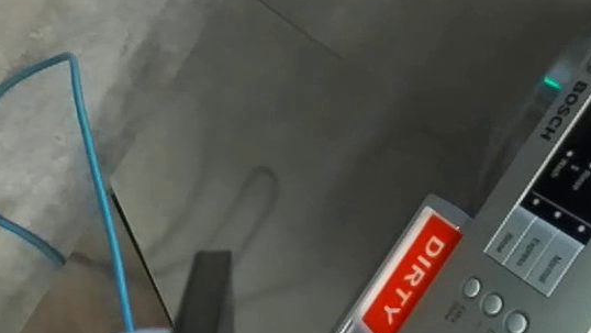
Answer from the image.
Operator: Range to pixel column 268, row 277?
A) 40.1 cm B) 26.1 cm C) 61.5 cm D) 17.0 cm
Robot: C
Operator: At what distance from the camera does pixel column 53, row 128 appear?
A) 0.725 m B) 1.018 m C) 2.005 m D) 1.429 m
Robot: B
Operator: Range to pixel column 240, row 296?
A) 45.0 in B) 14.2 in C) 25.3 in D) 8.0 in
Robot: C
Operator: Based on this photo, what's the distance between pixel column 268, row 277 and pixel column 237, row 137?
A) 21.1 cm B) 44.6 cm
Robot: A
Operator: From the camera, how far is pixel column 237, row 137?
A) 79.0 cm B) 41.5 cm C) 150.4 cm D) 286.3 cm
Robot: A
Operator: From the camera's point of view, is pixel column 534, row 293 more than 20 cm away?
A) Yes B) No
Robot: A
